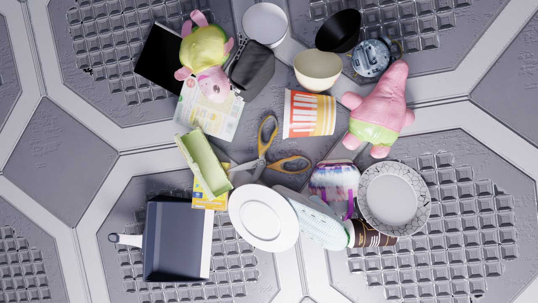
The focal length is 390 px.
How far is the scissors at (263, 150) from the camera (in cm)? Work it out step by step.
Edges: (272, 114), (231, 172)
Actual span across the view ≈ 18.5 cm
Span in pixels = √((272 - 231)² + (172 - 114)²) = 71 px
Depth = focal length × actual span / span in pixels = 390 × 18.5 / 71 = 101.6 cm
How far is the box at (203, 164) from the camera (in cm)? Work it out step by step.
Edges: (186, 133), (221, 194)
Actual span across the view ≈ 18.1 cm
Span in pixels = √((221 - 186)² + (194 - 133)²) = 70 px
Depth = focal length × actual span / span in pixels = 390 × 18.1 / 70 = 100.8 cm
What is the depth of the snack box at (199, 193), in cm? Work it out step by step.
Edges: (221, 162), (221, 211)
Actual span across the view ≈ 13.1 cm
Span in pixels = 211 - 162 = 49 px
Depth = focal length × actual span / span in pixels = 390 × 13.1 / 49 = 104.3 cm
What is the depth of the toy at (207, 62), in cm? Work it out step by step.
Edges: (195, 9), (220, 103)
Actual span across the view ≈ 24.1 cm
Span in pixels = √((220 - 195)² + (103 - 9)²) = 97 px
Depth = focal length × actual span / span in pixels = 390 × 24.1 / 97 = 96.9 cm
